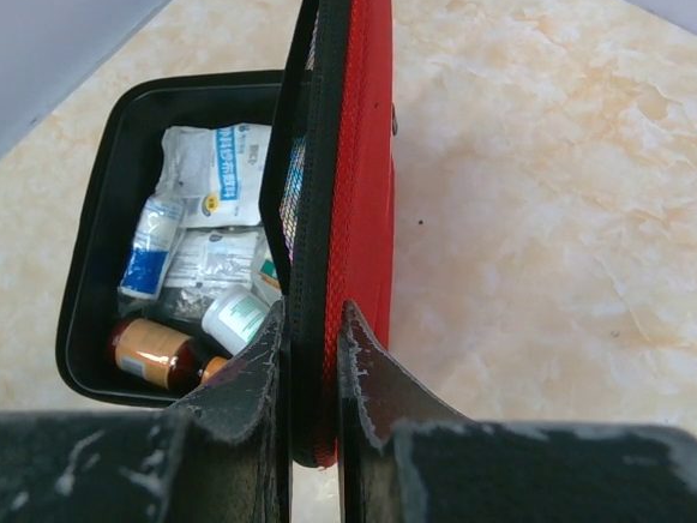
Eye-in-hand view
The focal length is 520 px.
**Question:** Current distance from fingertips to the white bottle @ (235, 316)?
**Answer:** 245mm

